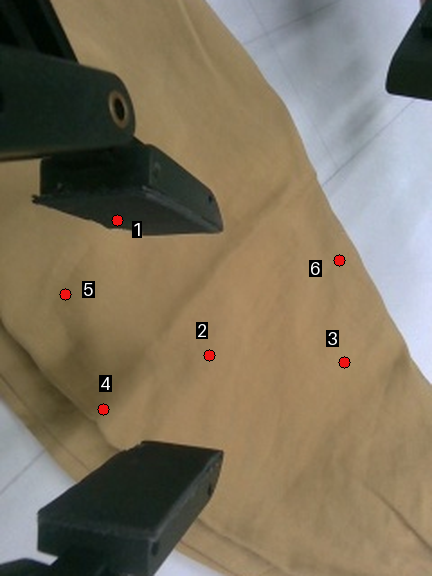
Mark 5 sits 5.7 inches from the camera.
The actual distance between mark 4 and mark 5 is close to 1.8 inches.
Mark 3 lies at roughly 8.0 inches from the camera.
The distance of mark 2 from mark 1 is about 3.8 inches.
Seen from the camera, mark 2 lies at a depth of 6.7 inches.
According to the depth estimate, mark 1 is 3.3 inches from the camera.
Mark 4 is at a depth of 5.7 inches.
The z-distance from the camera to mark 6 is 8.4 inches.
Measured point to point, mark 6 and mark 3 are 2.2 inches apart.
